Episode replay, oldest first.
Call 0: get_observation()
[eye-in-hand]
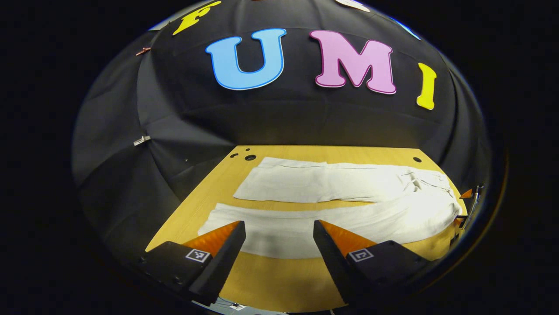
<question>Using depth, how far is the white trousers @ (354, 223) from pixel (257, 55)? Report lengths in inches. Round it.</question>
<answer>about 24 inches</answer>
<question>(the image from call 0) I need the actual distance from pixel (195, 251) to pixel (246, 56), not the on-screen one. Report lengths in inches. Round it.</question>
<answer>about 22 inches</answer>
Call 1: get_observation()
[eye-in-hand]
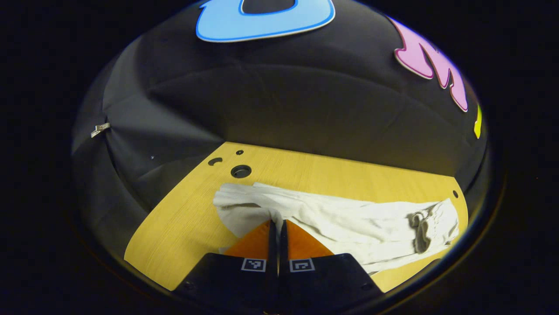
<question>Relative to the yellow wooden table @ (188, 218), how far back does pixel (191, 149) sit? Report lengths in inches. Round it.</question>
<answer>about 9 inches</answer>
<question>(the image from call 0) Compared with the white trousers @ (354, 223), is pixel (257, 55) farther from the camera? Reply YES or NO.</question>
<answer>YES</answer>
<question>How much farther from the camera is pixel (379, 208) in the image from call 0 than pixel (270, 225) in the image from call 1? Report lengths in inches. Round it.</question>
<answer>6 inches</answer>
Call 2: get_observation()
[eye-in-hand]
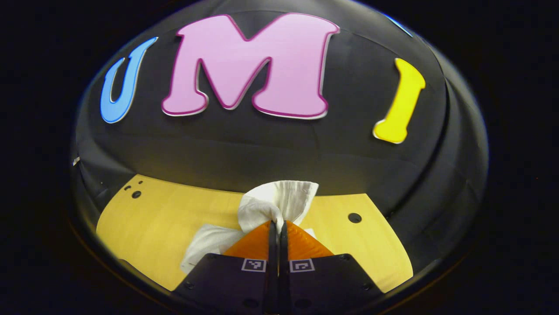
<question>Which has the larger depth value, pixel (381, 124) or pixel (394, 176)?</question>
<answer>pixel (394, 176)</answer>
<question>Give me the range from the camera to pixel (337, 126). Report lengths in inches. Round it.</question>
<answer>about 11 inches</answer>
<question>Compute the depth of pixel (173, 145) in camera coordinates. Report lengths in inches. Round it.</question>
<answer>about 11 inches</answer>
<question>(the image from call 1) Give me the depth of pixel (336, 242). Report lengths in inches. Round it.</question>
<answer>about 7 inches</answer>
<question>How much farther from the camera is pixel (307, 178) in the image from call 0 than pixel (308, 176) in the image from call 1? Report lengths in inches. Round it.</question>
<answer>5 inches</answer>
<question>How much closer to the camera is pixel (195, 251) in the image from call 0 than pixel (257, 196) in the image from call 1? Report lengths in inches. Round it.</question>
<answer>6 inches</answer>
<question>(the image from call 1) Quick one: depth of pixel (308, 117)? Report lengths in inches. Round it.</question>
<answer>about 11 inches</answer>
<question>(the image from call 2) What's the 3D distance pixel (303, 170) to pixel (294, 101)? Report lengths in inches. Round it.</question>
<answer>about 8 inches</answer>
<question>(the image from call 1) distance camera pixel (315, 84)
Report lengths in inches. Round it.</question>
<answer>about 8 inches</answer>
